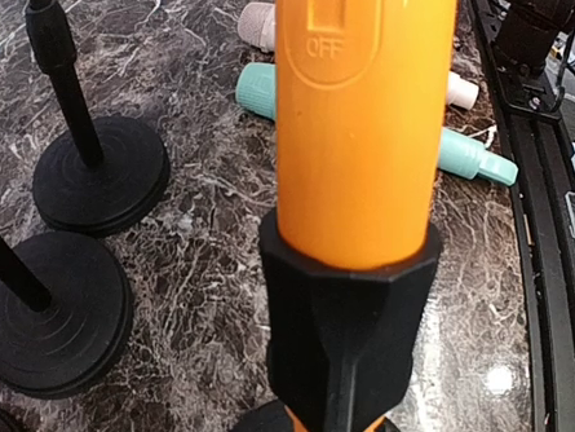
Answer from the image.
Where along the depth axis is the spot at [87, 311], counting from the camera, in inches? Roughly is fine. 10 inches
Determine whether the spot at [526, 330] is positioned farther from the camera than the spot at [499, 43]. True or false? false
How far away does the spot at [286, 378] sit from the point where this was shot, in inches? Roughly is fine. 4 inches
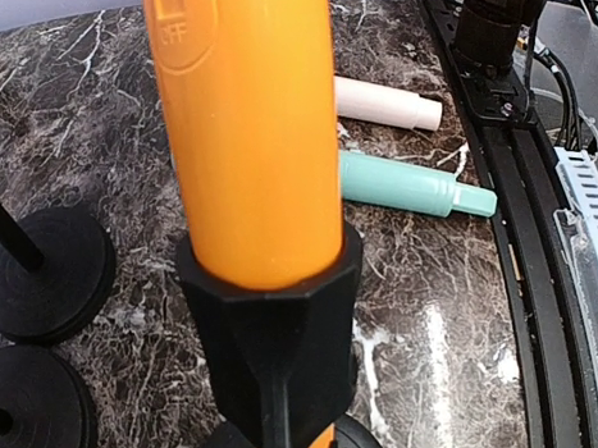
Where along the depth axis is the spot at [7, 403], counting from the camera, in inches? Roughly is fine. 8 inches
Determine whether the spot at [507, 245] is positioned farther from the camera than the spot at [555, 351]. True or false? true
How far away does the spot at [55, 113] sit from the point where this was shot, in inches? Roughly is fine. 15 inches
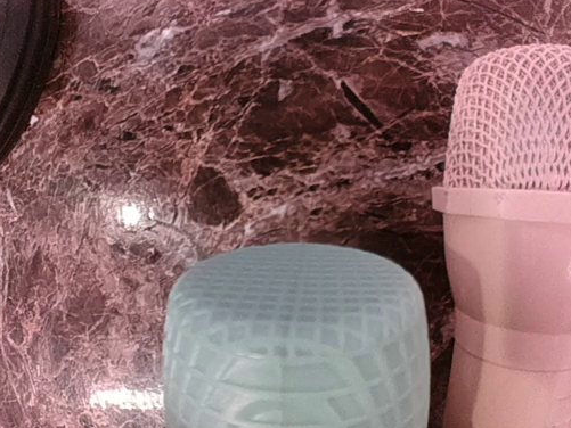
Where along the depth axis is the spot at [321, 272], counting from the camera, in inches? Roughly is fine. 3 inches
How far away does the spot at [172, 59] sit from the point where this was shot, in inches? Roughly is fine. 4 inches
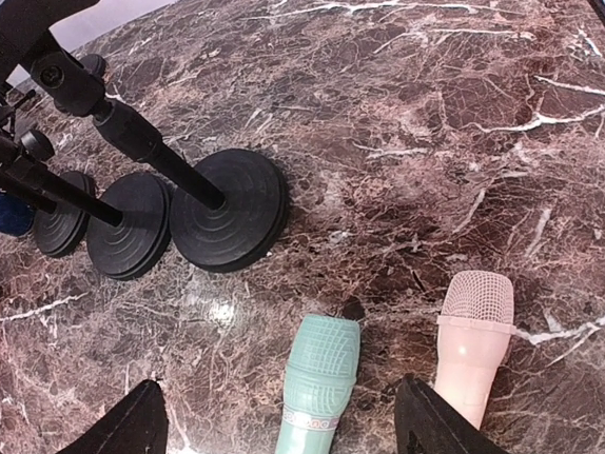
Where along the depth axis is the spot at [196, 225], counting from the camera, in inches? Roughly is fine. 11 inches
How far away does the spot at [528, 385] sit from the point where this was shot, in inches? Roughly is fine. 8 inches
